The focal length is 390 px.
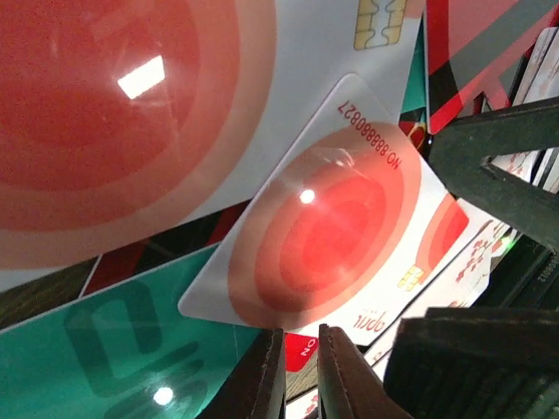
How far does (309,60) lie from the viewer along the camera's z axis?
61mm

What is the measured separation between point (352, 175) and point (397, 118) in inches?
0.61

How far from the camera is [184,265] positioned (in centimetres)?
7.1

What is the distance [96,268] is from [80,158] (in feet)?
0.06

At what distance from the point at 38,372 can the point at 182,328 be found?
2.4 centimetres

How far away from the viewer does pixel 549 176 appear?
6.86 inches

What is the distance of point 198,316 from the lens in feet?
0.26

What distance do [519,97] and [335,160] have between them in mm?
74

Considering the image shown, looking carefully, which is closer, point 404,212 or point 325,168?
point 325,168

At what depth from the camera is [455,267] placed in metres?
0.14

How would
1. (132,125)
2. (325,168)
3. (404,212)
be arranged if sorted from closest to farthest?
(132,125), (325,168), (404,212)

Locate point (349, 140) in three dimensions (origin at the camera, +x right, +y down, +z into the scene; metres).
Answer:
(0.014, -0.014, 0.077)

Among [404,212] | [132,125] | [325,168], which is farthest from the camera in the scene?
[404,212]

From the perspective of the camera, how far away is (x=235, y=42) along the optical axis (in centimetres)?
5.3

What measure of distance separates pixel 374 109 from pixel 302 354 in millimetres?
68

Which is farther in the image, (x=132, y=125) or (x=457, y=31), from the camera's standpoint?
(x=457, y=31)

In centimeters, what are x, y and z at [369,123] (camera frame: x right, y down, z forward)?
(1.8, -1.7, 7.8)

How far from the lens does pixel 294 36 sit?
57 mm

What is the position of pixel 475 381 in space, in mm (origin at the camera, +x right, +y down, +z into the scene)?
(24, 21, 46)

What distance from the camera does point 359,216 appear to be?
3.64 inches

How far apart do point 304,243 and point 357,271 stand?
2.5 centimetres

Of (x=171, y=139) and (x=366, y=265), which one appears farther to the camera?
(x=366, y=265)

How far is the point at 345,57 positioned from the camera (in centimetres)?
6.5
